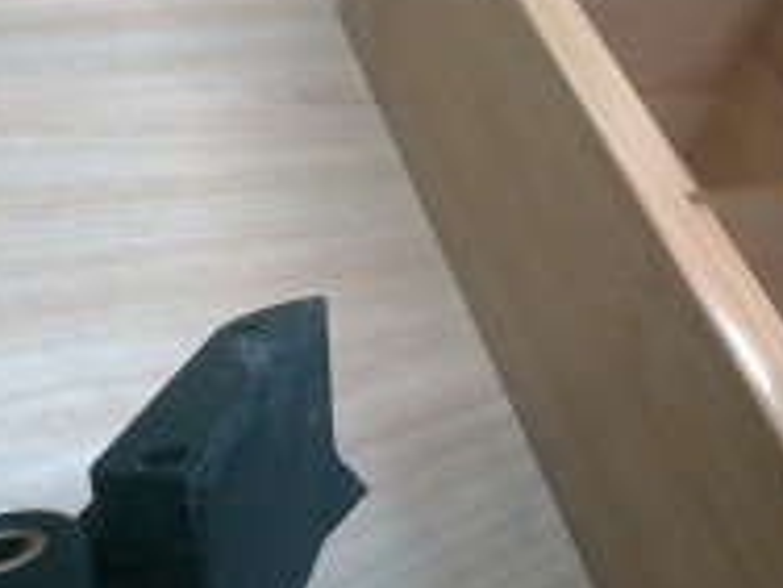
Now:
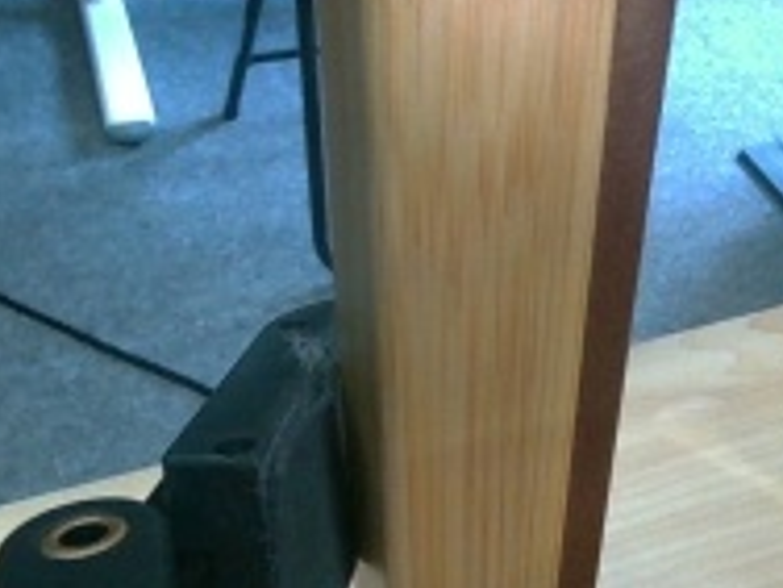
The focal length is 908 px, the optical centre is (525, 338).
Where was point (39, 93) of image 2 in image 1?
out of view
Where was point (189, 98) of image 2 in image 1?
out of view
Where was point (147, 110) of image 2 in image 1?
out of view
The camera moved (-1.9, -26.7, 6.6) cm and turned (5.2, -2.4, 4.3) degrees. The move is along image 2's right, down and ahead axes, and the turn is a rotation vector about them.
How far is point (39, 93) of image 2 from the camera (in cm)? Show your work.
In image 1: out of view, so can't triangulate
Depth ≈ 134.8 cm
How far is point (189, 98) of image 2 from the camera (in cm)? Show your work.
In image 1: out of view, so can't triangulate
Depth ≈ 140.5 cm
